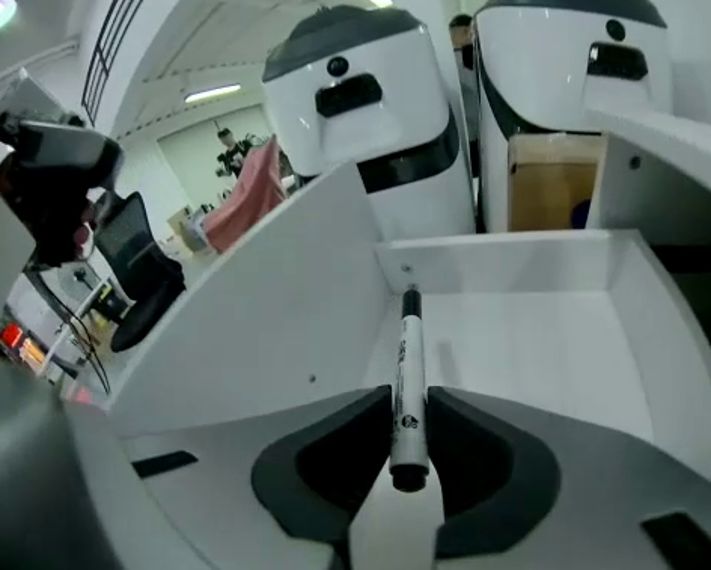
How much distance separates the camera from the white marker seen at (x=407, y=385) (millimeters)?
Depth: 108 mm.

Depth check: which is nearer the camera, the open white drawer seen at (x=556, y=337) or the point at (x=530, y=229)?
Looks like the open white drawer seen at (x=556, y=337).

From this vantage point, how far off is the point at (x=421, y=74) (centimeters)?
43.2 cm.

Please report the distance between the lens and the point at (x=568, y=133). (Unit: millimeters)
307 mm from the camera.

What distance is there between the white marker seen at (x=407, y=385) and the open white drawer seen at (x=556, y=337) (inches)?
I get 7.1 in.

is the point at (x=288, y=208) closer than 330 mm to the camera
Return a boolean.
true

